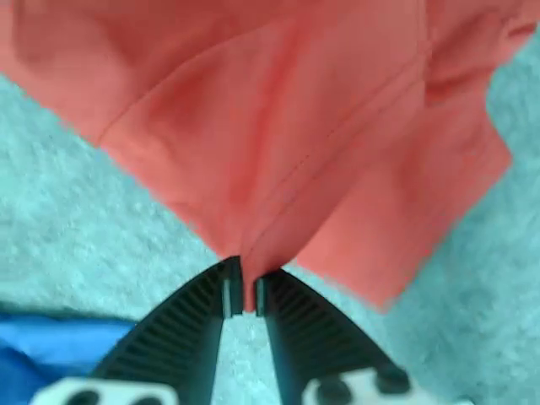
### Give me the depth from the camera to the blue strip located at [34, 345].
Maybe 8.8 inches.

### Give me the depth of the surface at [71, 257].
Maybe 8.4 inches.

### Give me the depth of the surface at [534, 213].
Maybe 8.0 inches.

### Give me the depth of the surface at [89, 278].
Maybe 8.6 inches.

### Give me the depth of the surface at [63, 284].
Maybe 8.7 inches.

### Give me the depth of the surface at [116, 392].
Maybe 2.8 inches.

